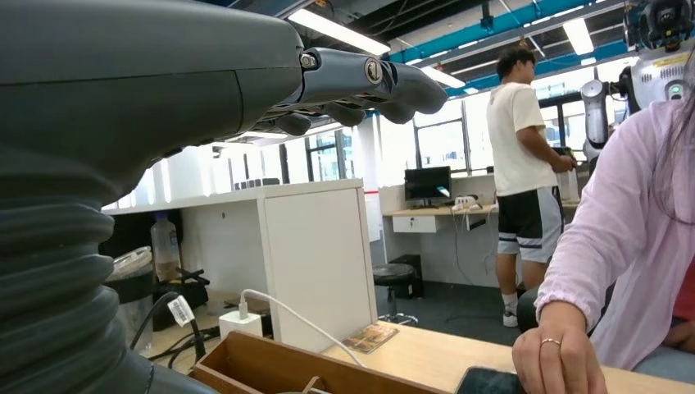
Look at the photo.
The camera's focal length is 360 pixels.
The depth of the spot at 507,275 is 6.7 feet.
